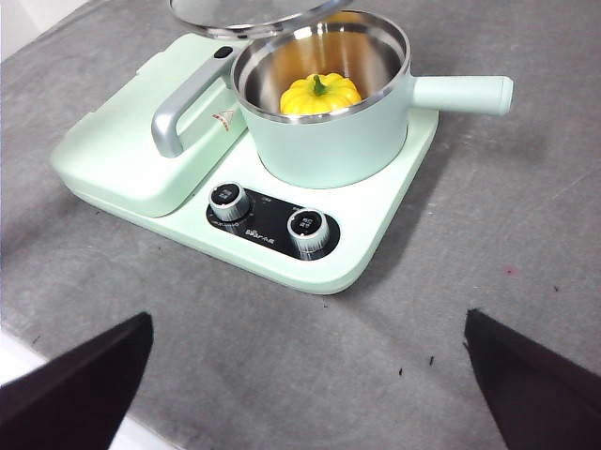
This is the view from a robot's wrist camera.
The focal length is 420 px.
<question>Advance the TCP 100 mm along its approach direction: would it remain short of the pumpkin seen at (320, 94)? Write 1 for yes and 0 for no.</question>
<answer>1</answer>
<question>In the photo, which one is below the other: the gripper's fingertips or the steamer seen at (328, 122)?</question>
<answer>the gripper's fingertips</answer>
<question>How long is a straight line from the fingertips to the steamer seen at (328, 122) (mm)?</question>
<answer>237</answer>
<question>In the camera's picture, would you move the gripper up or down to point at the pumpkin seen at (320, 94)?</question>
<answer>up</answer>
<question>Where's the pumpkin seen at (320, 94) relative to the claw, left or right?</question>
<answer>right</answer>
